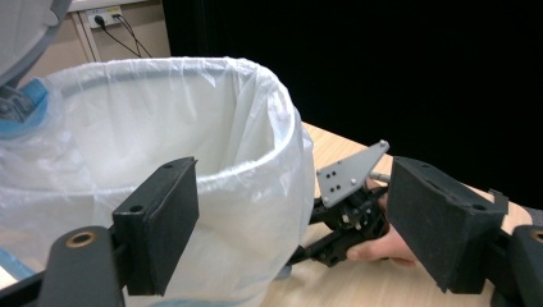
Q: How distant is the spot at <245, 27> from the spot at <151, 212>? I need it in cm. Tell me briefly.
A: They're about 129.3 centimetres apart.
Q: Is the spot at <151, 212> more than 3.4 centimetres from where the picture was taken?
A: yes
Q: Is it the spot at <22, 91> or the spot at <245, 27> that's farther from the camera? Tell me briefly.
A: The spot at <245, 27>, by depth.
